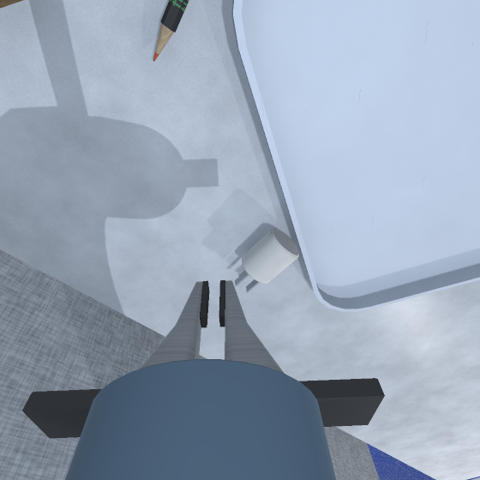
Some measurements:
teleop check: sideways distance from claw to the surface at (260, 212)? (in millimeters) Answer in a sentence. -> The sideways correction needed to align the end effector with the surface at (260, 212) is 31mm right.
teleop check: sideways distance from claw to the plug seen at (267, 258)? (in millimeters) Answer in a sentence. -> The sideways correction needed to align the end effector with the plug seen at (267, 258) is 36mm right.
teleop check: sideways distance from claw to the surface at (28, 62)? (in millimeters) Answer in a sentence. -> The sideways correction needed to align the end effector with the surface at (28, 62) is 104mm left.
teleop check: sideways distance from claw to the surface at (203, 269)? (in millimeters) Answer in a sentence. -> The sideways correction needed to align the end effector with the surface at (203, 269) is 18mm left.
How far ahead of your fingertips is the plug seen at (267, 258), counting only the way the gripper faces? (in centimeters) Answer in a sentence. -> Ignoring sideways offset, the plug seen at (267, 258) is ahead of the fingertips along the gripper's axis by 7.7cm.
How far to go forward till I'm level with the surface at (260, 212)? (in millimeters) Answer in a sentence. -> The fingertips would come level with the surface at (260, 212) after a forward move of 103mm.
